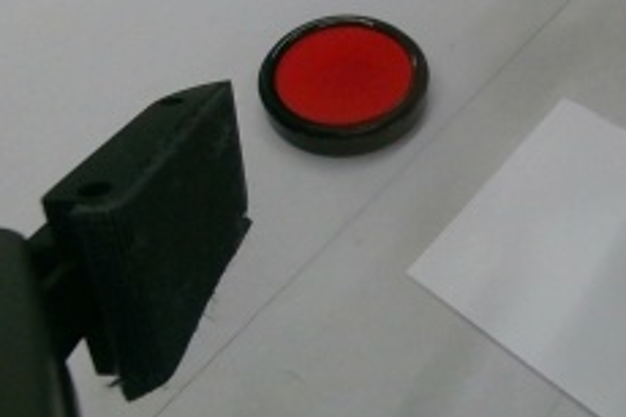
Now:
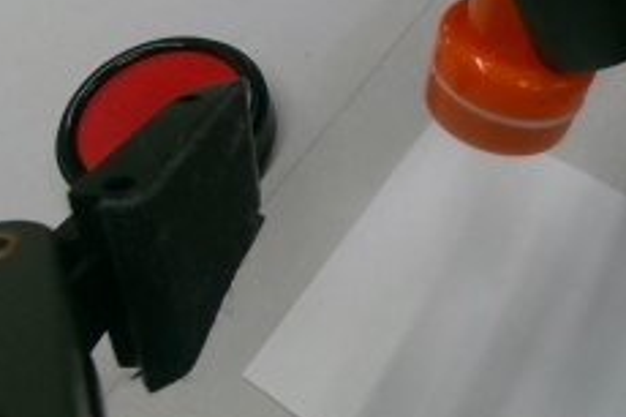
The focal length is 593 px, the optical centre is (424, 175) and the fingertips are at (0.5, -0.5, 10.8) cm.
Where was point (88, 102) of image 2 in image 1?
[277, 66]
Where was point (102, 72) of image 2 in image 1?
[286, 40]
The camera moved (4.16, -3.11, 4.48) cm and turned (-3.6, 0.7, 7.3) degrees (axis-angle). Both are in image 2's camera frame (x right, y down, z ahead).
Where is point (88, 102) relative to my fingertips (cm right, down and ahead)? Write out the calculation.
Match in image 1: (277, 66)
Lens distortion: small
Without the rotation = (277, 66) rotated by (3.6, -0.7, -7.3) degrees = (252, 47)
Disparity in x = 252 − 88 = 164 px
Pixels from centre = 252 − 424 = -172 px
Depth = (focal length × move right − pixels from centre × move ahead) ÷ disparity = (593 × 4.16 − (-172) × 4.48) ÷ 164 = (2466.88 − (-770.56)) ÷ 164 = 3237.44 ÷ 164 = 19.7 cm
Right of the camera = (x − centre x) × depth ÷ focal length = (88 − 424) × 19.7 ÷ 593 = -11.2 cm
Down from the camera = (y − centre y) × depth ÷ focal length = (102 − 175) × 19.7 ÷ 593 = -2.4 cm
From the fingertips = (right, down, depth) − fingertips = (-11.2, -2.4, 19.7) − (0.5, -0.5, 10.8) = (-11.7, -1.9, 8.9) cm
Would closing now pinch that exact spot? no
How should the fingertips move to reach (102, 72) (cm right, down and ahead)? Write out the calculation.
Match in image 1: (286, 40)
Lens distortion: small
Without the rotation = (286, 40) rotated by (3.6, -0.7, -7.3) degrees = (257, 19)
Disparity in x = 257 − 102 = 155 px
Pixels from centre = 257 − 424 = -167 px
Depth = (focal length × move right − pixels from centre × move ahead) ÷ disparity = (593 × 4.16 − (-167) × 4.48) ÷ 155 = (2466.88 − (-748.16)) ÷ 155 = 3215.04 ÷ 155 = 20.7 cm
Right of the camera = (x − centre x) × depth ÷ focal length = (102 − 424) × 20.7 ÷ 593 = -11.2 cm
Down from the camera = (y − centre y) × depth ÷ focal length = (72 − 175) × 20.7 ÷ 593 = -3.6 cm
From the fingertips = (right, down, depth) − fingertips = (-11.2, -3.6, 20.7) − (0.5, -0.5, 10.8) = (-11.7, -3.1, 9.9) cm
Would closing now pinch that exact spot? no
